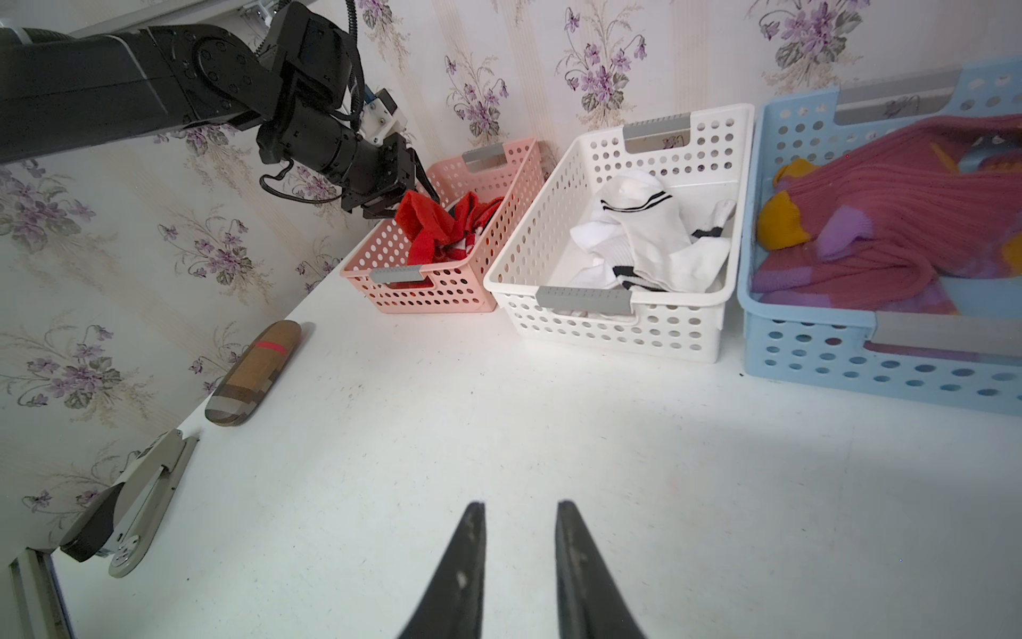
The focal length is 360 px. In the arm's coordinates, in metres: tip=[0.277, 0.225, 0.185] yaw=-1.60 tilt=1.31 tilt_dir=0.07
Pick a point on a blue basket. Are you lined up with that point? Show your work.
Blue basket: at (804, 344)
Where the gripper would land if lowered vertically: (623, 638)
Error right in the image ~ 0.149 m
Error up in the image ~ 0.125 m
Image right, in the arm's axes = (cos(yaw), sin(yaw)) = (cos(-1.60), sin(-1.60)) = (-0.029, -1.000)
Image up, in the arm's axes = (-sin(yaw), cos(yaw)) = (1.000, -0.029)
Move = error right * image right + error up * image up = 0.149 * (-0.029, -1.000) + 0.125 * (1.000, -0.029) = (0.121, -0.153) m
Target = tip + move = (0.277, 0.225) + (0.121, -0.153) = (0.398, 0.072) m
Length of the move = sqrt(0.121**2 + (-0.153)**2) = 0.195 m
Lined up (within 0.02 m)? 0.195 >= 0.02, so no
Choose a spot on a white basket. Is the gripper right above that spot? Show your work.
White basket: at (676, 322)
Where the gripper would land if lowered vertically: (623, 638)
Error right in the image ~ 0.081 m
Error up in the image ~ 0.160 m
Image right, in the arm's axes = (cos(yaw), sin(yaw)) = (cos(-1.60), sin(-1.60)) = (-0.029, -1.000)
Image up, in the arm's axes = (-sin(yaw), cos(yaw)) = (1.000, -0.029)
Move = error right * image right + error up * image up = 0.081 * (-0.029, -1.000) + 0.160 * (1.000, -0.029) = (0.158, -0.086) m
Target = tip + move = (0.277, 0.225) + (0.158, -0.086) = (0.435, 0.139) m
Length of the move = sqrt(0.158**2 + (-0.086)**2) = 0.180 m
Lined up (within 0.02 m)? 0.180 >= 0.02, so no
